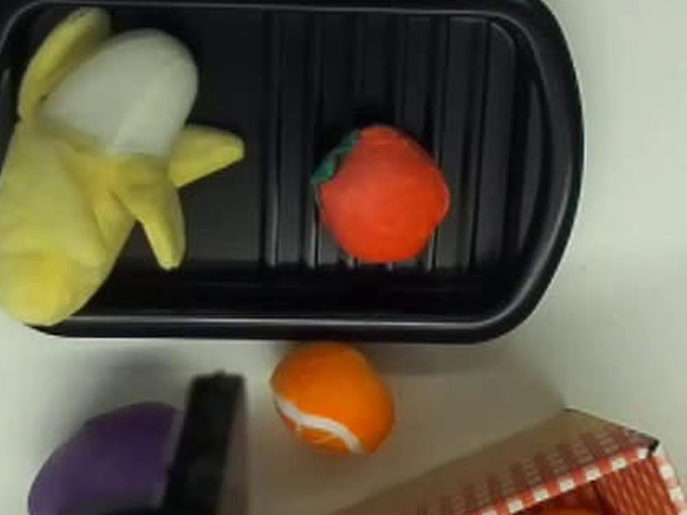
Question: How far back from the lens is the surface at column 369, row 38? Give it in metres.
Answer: 0.497 m

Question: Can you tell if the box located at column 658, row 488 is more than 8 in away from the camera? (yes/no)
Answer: yes

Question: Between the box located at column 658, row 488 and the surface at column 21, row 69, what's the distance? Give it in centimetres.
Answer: 30.4 cm

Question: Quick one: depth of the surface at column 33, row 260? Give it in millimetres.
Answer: 461 mm

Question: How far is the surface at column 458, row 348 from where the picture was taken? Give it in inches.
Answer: 21.4 in

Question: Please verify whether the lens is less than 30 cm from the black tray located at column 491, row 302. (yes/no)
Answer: no

